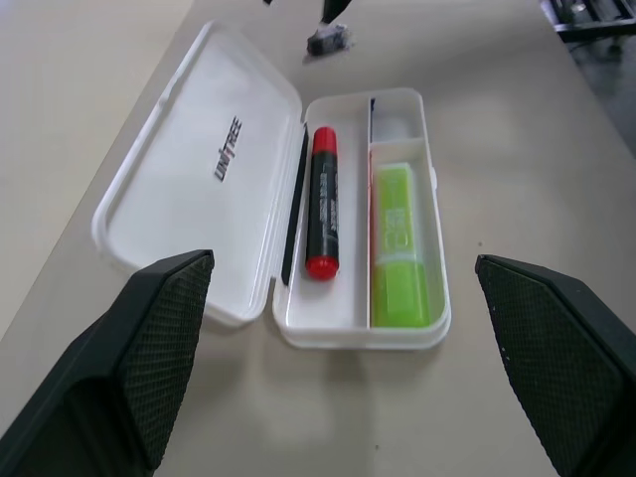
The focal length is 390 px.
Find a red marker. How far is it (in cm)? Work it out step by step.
Location: (322, 202)
Edge pixels: (309, 204), (337, 204)
Size in the image = 337 - 309 = 28 px
True size ≈ 1.8 cm
Distance from the camera = focal length × true size / size in the image = 390 × 1.8 / 28 = 25.1 cm
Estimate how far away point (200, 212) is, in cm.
21.2
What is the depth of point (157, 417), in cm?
6.8
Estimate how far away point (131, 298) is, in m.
0.070
